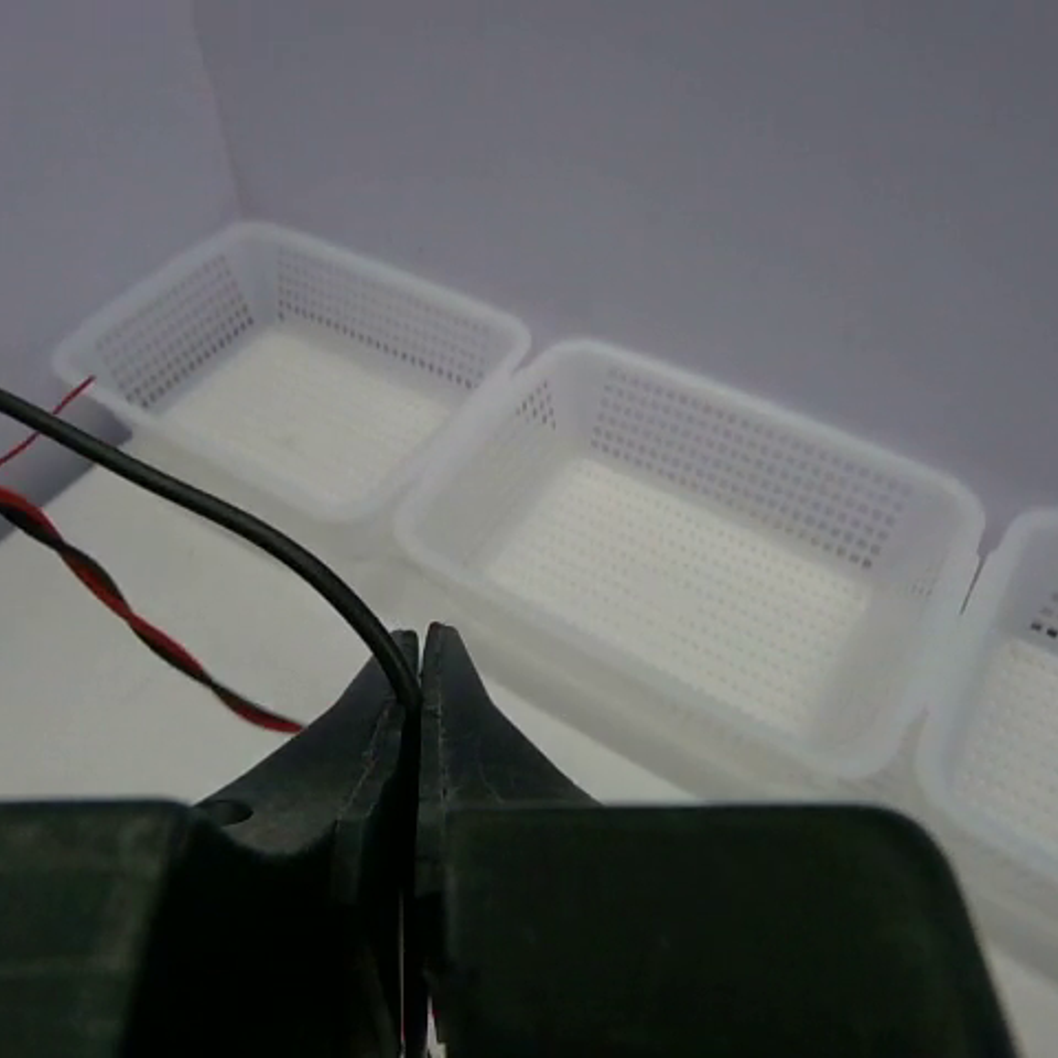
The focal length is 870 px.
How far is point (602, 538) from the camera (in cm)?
70.3
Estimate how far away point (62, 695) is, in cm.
63.5
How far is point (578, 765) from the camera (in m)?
0.587
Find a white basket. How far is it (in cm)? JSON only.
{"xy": [673, 530], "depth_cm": 70.6}
